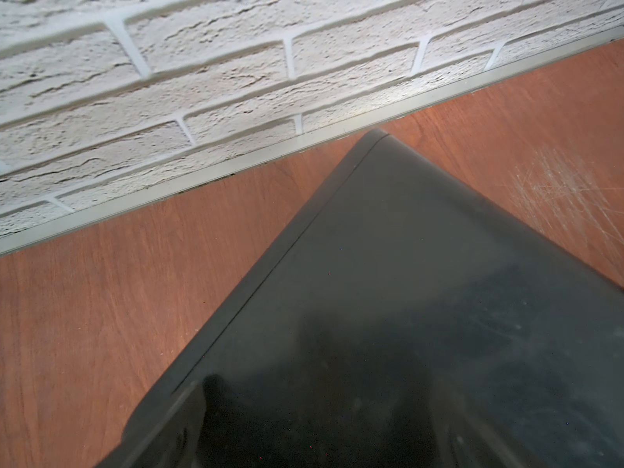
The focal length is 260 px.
(1) Quick one: depth of pixel (458, 165), in inches?
Solution: 13.4
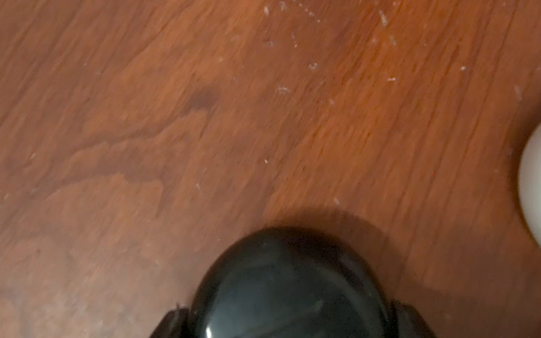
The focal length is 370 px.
(2) Quick one: depth of pixel (144, 336), in inches?
Solution: 4.2
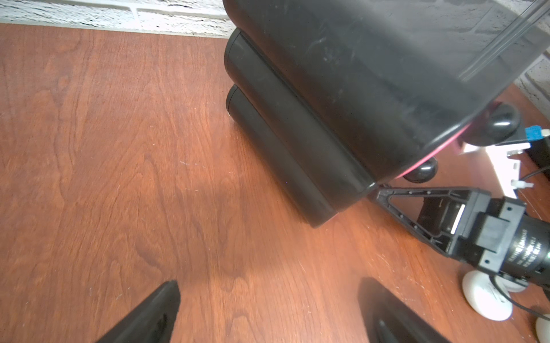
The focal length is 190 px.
(3) Quick one: depth of pixel (173, 16), in inches?
Solution: 14.5
